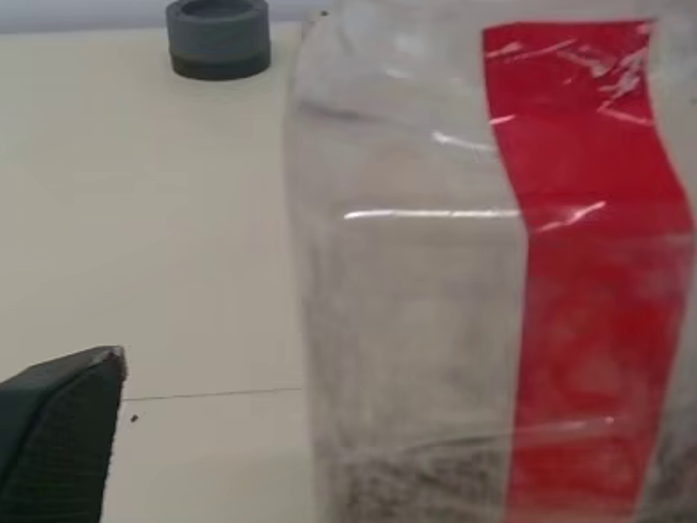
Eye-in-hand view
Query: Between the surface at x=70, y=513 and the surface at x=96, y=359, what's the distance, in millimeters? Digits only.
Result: 22
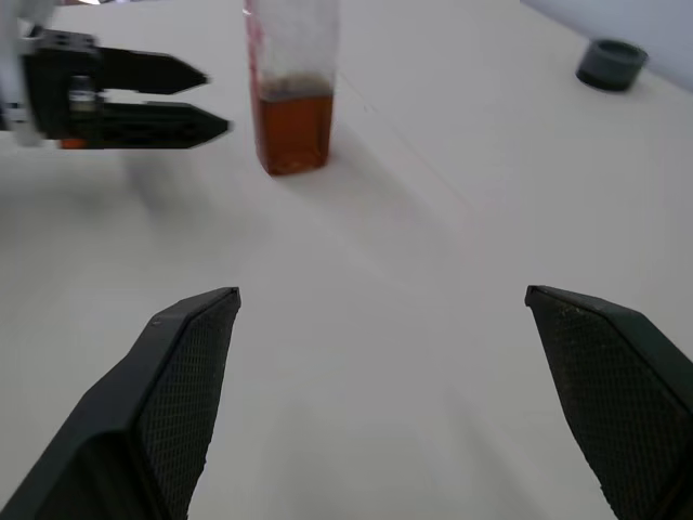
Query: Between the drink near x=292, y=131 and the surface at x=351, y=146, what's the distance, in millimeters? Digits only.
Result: 67
